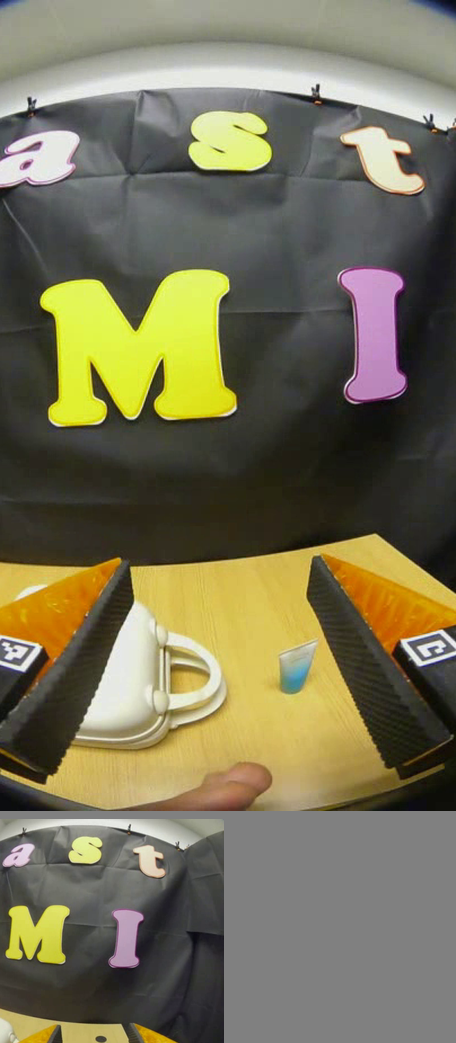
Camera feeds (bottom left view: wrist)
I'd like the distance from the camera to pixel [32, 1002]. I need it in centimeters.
It's 61.4 centimeters away.
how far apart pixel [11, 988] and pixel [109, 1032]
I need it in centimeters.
I'd say 58.4 centimeters.
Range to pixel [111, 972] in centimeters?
71.5 centimeters, roughly.
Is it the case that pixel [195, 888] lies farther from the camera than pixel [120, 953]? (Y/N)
Y.
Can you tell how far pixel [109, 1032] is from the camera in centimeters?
About 54.4 centimeters.
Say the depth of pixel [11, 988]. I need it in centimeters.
Close to 58.5 centimeters.
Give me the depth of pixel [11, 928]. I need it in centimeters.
Close to 60.9 centimeters.
